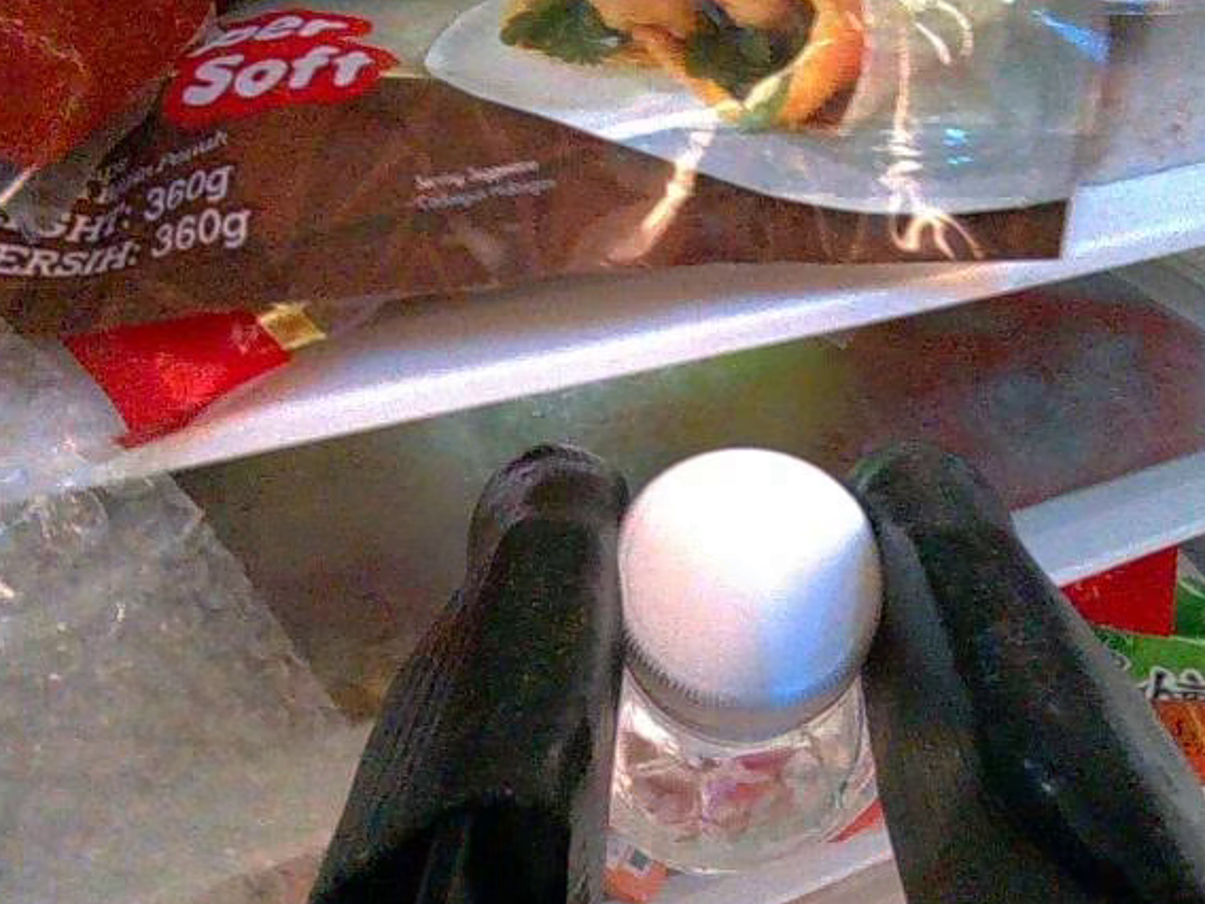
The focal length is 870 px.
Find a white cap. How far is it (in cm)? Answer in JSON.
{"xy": [749, 563], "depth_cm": 8.0}
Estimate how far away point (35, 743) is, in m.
0.138
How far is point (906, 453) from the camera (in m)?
0.092
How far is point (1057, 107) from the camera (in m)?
0.157
